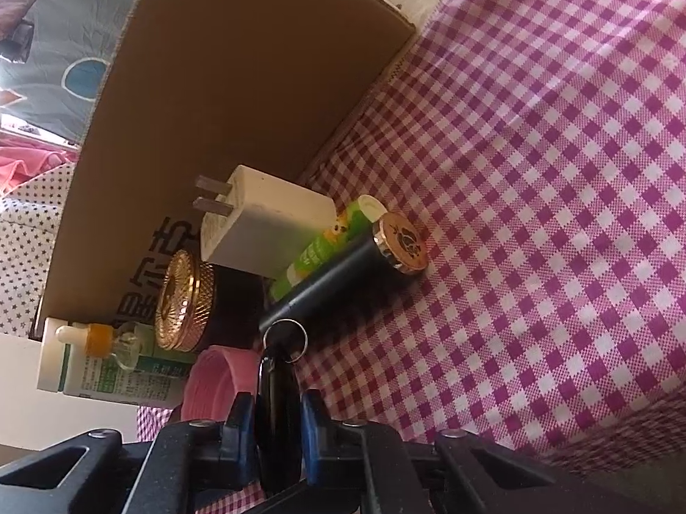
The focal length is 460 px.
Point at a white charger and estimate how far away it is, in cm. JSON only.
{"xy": [259, 220], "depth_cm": 17.3}
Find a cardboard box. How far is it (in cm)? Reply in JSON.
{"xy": [252, 44], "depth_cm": 16.5}
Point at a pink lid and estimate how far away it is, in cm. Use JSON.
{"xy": [209, 402], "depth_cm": 24.1}
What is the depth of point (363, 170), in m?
0.179
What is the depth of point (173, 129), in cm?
19.2
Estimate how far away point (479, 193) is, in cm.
12.9
